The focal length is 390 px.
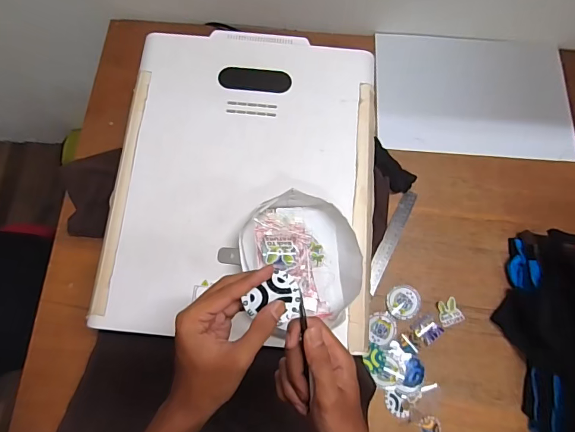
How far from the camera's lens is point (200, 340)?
344mm

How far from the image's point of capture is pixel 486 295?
0.75 metres

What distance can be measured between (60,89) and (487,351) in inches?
73.48

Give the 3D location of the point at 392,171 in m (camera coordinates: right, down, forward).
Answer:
(0.207, -0.088, 0.789)

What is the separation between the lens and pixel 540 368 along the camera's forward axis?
0.70 m

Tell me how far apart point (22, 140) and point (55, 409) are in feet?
4.92

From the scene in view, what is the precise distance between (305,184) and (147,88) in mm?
312

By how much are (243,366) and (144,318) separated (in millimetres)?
255

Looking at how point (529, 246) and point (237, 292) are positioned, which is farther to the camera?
point (529, 246)

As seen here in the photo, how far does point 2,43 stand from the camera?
1448mm

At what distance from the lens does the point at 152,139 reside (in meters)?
0.61

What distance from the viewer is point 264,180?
0.61 m

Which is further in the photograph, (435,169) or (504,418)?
(435,169)

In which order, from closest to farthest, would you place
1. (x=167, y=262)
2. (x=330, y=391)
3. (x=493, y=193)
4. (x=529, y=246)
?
(x=330, y=391), (x=167, y=262), (x=529, y=246), (x=493, y=193)

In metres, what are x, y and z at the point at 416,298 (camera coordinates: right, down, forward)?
(0.236, 0.152, 0.738)

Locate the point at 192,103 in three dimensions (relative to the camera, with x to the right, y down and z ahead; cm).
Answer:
(-15.8, -18.6, 63.5)

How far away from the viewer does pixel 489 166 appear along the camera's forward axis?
33.29 inches

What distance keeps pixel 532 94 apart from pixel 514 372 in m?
0.58

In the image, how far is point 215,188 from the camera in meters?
0.60

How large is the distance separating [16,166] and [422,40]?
1.65m

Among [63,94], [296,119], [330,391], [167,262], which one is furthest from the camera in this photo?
[63,94]

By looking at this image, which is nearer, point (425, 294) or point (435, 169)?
point (425, 294)

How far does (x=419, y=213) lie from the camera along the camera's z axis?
0.79m
